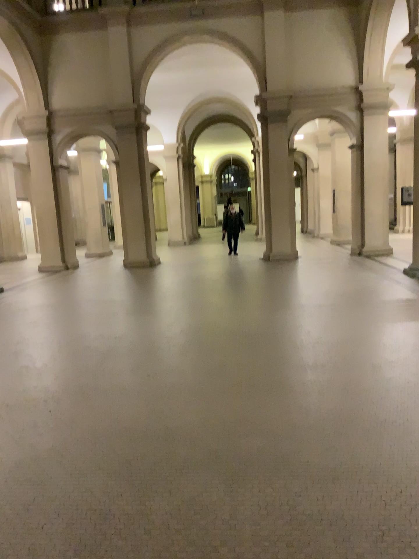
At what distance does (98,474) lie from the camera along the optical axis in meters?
2.91

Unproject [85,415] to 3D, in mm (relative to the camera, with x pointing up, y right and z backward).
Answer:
(-1145, -999, -3758)

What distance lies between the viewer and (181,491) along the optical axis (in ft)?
8.79

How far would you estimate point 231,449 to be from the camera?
3.09 m

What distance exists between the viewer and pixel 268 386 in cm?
414

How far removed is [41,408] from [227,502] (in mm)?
2070

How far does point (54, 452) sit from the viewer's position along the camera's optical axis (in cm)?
321

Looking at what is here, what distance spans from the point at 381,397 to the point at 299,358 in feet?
3.79

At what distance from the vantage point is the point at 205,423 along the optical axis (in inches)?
137

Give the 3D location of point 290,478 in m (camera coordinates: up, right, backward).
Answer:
(-1.21, 0.48, -2.75)

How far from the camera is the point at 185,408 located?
3771 millimetres

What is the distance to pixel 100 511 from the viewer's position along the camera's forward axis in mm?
2531

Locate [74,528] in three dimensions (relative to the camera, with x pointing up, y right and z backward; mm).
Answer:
(-1312, -691, -2389)

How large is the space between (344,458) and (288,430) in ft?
1.59

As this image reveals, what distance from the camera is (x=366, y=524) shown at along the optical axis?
231 centimetres
